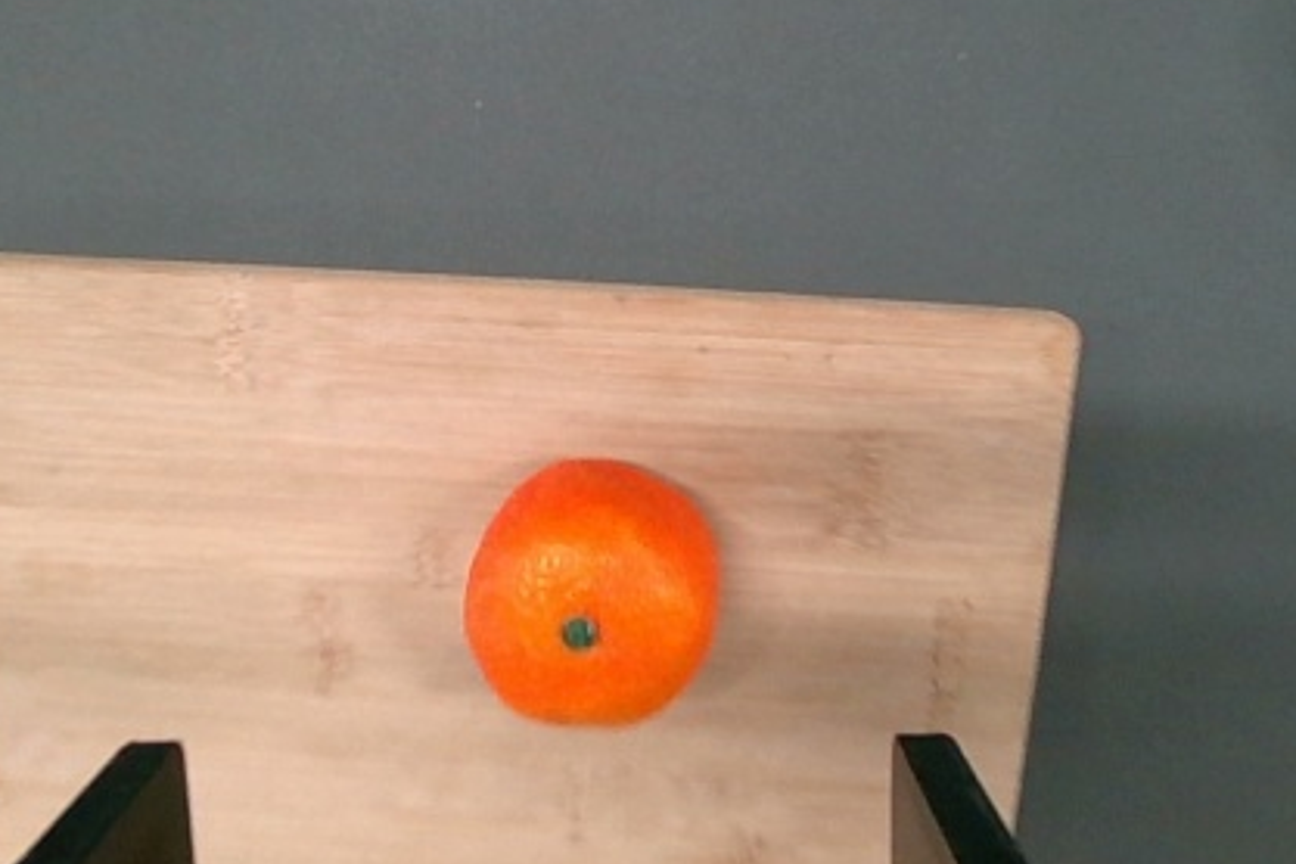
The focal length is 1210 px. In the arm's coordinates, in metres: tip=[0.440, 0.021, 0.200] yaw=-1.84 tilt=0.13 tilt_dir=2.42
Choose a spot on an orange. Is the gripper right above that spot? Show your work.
Orange: at (595, 573)
Where the gripper would land: (622, 443)
Offset right in the picture ~ -0.004 m
Offset up in the picture ~ -0.020 m
Picture right, in the arm's axes = (cos(yaw), sin(yaw)) = (cos(-1.84), sin(-1.84)) = (-0.266, -0.964)
Picture up, in the arm's axes = (-sin(yaw), cos(yaw)) = (0.964, -0.266)
Move = offset right * picture right + offset up * picture up = -0.004 * (-0.266, -0.964) + (-0.020) * (0.964, -0.266) = (-0.018, 0.009) m
Target = tip + move = (0.440, 0.021) + (-0.018, 0.009) = (0.422, 0.030) m
Length of the move = sqrt((-0.018)**2 + 0.009**2) = 0.02012 m
Lined up (within 0.02 m)? 0.02012 >= 0.02, so no
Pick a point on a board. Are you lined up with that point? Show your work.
Board: at (228, 480)
Where the gripper would land: (622, 443)
Offset right in the picture ~ -0.117 m
Offset up in the picture ~ -0.011 m
Picture right, in the arm's axes = (cos(yaw), sin(yaw)) = (cos(-1.84), sin(-1.84)) = (-0.266, -0.964)
Picture up, in the arm's axes = (-sin(yaw), cos(yaw)) = (0.964, -0.266)
Move = offset right * picture right + offset up * picture up = -0.117 * (-0.266, -0.964) + (-0.011) * (0.964, -0.266) = (0.021, 0.116) m
Target = tip + move = (0.440, 0.021) + (0.021, 0.116) = (0.461, 0.137) m
Length of the move = sqrt(0.021**2 + 0.116**2) = 0.118 m
Lined up (within 0.02 m)? 0.118 >= 0.02, so no
